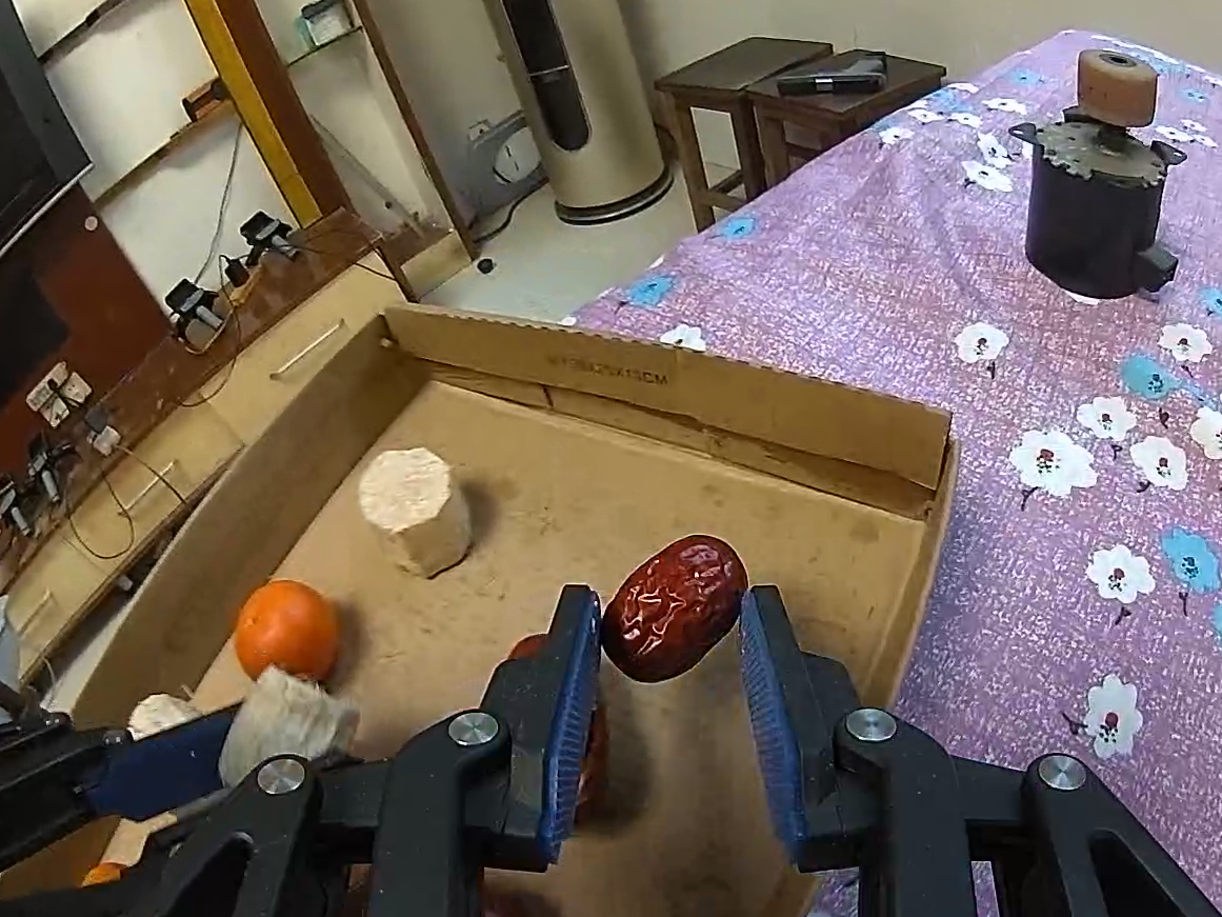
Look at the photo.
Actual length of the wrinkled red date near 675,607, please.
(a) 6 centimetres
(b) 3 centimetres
b

